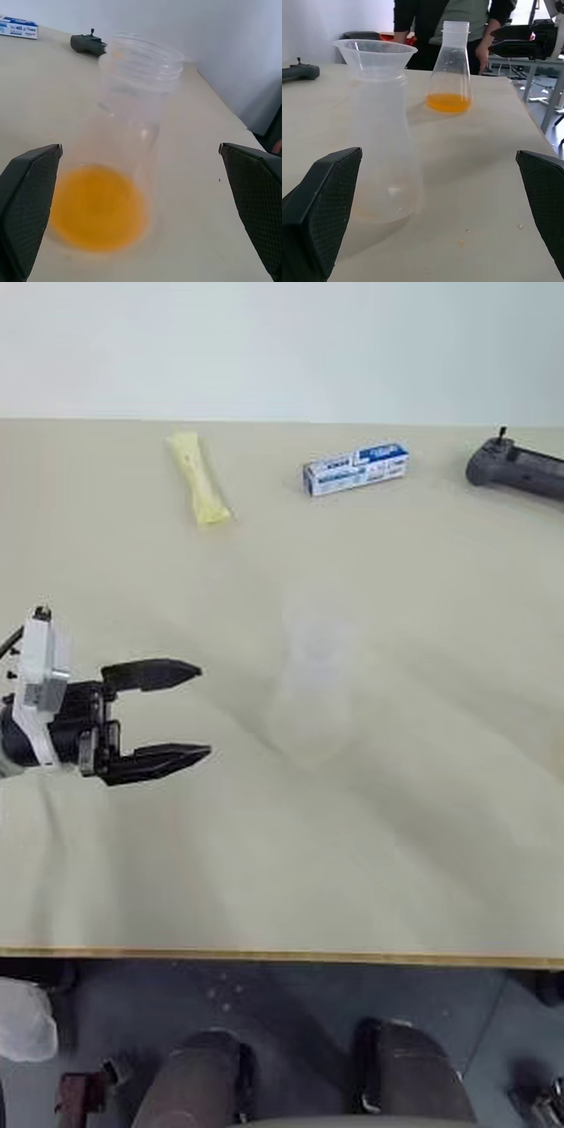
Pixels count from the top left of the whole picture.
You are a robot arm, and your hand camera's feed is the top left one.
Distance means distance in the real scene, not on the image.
Please compute the straight-line distance between pixel (47, 204) and pixel (29, 258).
20 millimetres

Using depth, how far is pixel (48, 189) from pixel (274, 215)?
A) 23 millimetres B) 74 millimetres C) 41 millimetres D) 13 millimetres
B

Where along the depth axis is pixel (266, 255), counting from the camera?
A) 23 millimetres B) 13 millimetres C) 40 millimetres D) 71 millimetres
D

Let me know the depth of pixel (252, 194).
A) 48 millimetres B) 78 millimetres C) 128 millimetres
B

Please report the distance between the lens and pixel (48, 189).
A) 44 millimetres B) 84 millimetres
B

Camera distance of pixel (264, 214)?
A) 72 millimetres B) 46 millimetres
A

